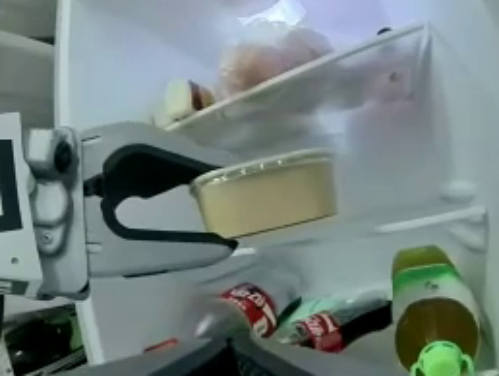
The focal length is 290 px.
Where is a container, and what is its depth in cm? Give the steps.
Pixel: (287, 188)
Endpoints: (200, 209), (334, 179)
Span in the image = √((334 - 200)² + (209 - 179)²) = 137 px
True span ≈ 9.7 cm
Distance = focal length · true span / span in the image = 290 · 9.7 / 137 = 20.5 cm
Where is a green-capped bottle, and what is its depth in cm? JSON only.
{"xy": [434, 303], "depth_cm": 24.5}
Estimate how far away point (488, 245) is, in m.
0.245
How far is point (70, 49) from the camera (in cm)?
35.8
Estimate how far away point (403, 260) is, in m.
0.401
